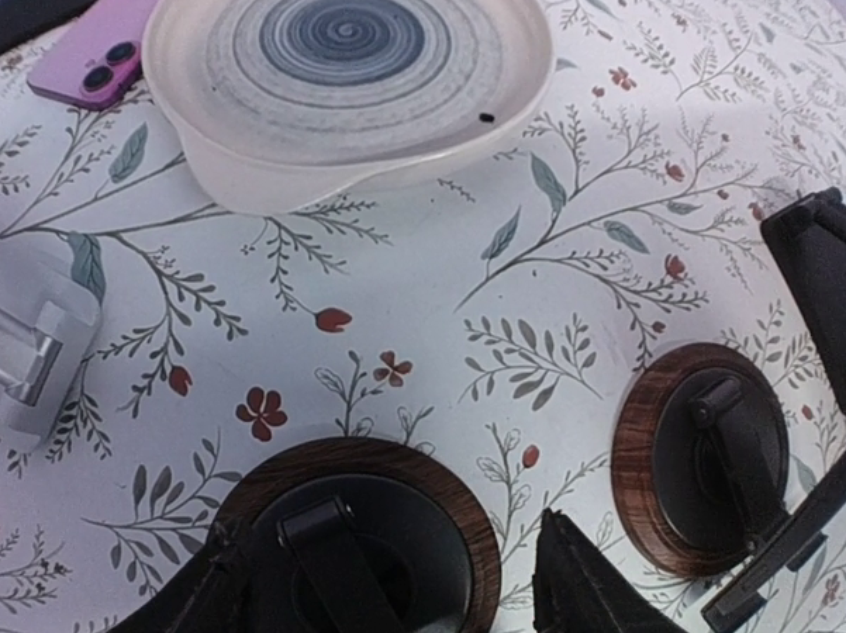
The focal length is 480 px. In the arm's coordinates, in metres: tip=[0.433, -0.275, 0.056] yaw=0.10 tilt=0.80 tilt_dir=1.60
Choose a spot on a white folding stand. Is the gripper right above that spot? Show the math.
White folding stand: pixel (23, 324)
Going straight down, the gripper lands at: (383, 523)
Gap right in the picture ≈ -0.119 m
Gap up in the picture ≈ 0.052 m
Picture right, in the arm's axes = (cos(yaw), sin(yaw)) = (cos(0.10), sin(0.10)) = (0.995, 0.100)
Picture up, in the arm's axes = (-sin(yaw), cos(yaw)) = (-0.100, 0.995)
Move = gap right * picture right + gap up * picture up = -0.119 * (0.995, 0.100) + 0.052 * (-0.100, 0.995) = (-0.124, 0.040) m
Target = tip + move = (0.433, -0.275) + (-0.124, 0.040) = (0.309, -0.235) m
Distance to move = sqrt((-0.124)^2 + 0.040^2) = 0.130 m
Lined up (within 0.02 m)? 0.130 >= 0.02, so no
